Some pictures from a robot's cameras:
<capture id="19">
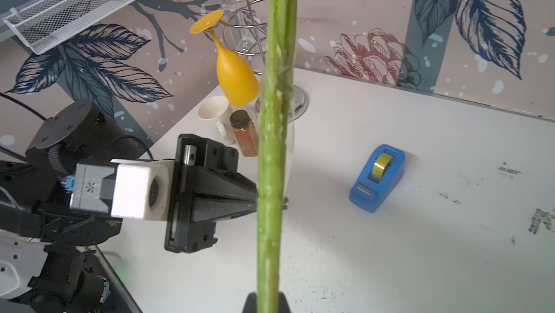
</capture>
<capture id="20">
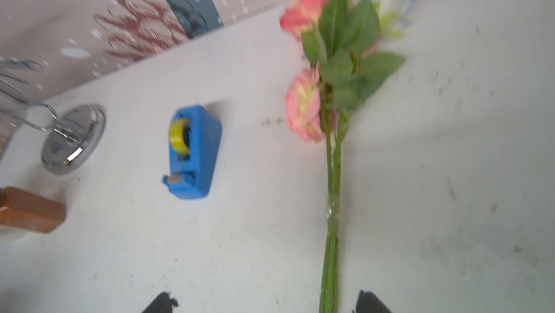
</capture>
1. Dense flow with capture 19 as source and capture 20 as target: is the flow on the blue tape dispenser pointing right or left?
left
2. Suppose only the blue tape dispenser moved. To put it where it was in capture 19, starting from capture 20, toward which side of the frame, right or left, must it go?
right
